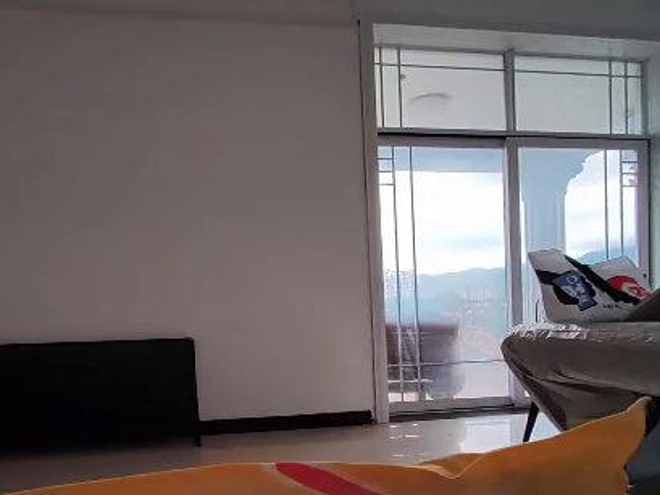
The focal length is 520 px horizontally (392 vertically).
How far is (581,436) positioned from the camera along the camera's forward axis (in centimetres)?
38.8

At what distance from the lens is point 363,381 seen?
9.002 feet

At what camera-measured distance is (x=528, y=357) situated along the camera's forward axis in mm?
1760

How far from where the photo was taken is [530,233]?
17.711 ft

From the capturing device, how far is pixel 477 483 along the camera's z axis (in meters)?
0.357

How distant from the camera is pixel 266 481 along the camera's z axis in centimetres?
31.6

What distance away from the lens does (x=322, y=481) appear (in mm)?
331

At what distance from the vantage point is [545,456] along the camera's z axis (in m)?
0.378

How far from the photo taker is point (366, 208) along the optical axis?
9.594 feet
